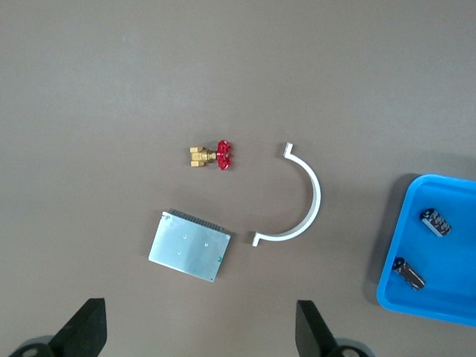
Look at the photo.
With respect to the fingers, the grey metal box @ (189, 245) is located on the left.
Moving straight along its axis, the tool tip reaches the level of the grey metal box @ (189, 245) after 42.3 centimeters.
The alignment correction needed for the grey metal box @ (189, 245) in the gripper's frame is 4.8 centimeters left and 6.7 centimeters down.
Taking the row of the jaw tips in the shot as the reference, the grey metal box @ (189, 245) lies above it.
